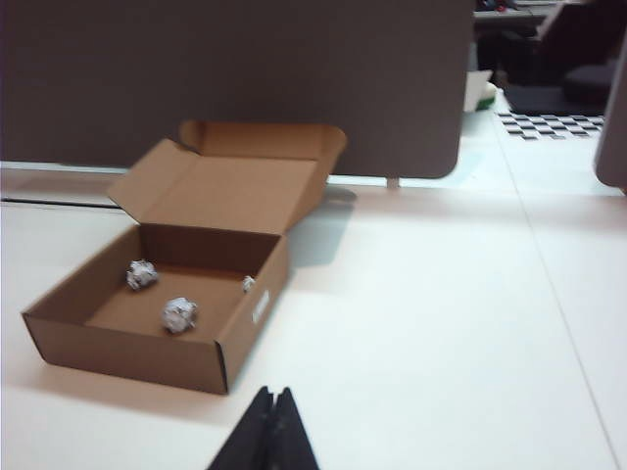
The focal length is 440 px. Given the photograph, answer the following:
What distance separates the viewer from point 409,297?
1.689 feet

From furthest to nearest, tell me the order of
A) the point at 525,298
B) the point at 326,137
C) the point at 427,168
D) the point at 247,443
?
the point at 427,168
the point at 326,137
the point at 525,298
the point at 247,443

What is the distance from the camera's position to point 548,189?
0.743 meters

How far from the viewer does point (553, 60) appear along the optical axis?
257.8 centimetres

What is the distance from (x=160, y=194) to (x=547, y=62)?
2.698 metres

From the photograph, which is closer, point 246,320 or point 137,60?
point 246,320

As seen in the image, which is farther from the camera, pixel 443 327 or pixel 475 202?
pixel 475 202

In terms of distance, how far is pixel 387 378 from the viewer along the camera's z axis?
0.416 meters

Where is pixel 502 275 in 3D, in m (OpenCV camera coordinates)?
(0.224, 0.051, 0.546)

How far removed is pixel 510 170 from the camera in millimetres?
816

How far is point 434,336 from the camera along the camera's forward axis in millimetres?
460

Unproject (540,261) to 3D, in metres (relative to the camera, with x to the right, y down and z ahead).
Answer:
(0.281, 0.036, 0.568)

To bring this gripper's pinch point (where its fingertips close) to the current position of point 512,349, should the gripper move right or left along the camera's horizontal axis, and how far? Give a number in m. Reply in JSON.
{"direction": "right", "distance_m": 0.200}

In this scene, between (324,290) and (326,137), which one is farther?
(326,137)

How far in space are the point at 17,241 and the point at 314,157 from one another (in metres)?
0.455

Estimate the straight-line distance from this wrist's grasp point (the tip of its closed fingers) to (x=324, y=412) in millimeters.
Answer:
313

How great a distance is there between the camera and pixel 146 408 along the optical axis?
1.297ft

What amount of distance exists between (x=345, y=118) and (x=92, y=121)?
463 mm

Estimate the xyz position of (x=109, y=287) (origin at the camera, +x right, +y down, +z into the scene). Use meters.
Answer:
(-0.249, 0.064, 0.530)

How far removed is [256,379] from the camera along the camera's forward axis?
1.376 feet

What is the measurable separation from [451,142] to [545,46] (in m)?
2.398

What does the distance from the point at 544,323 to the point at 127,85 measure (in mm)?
712

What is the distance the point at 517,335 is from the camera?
458 millimetres

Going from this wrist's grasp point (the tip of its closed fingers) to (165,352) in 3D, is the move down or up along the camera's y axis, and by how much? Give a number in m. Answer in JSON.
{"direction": "down", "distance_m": 0.066}

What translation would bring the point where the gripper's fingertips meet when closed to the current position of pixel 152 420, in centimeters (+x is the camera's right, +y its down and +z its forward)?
(-13.5, 12.4, 28.9)

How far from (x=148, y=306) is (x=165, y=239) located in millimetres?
94

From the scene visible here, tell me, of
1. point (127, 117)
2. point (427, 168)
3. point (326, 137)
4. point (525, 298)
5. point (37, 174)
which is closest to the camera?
point (525, 298)
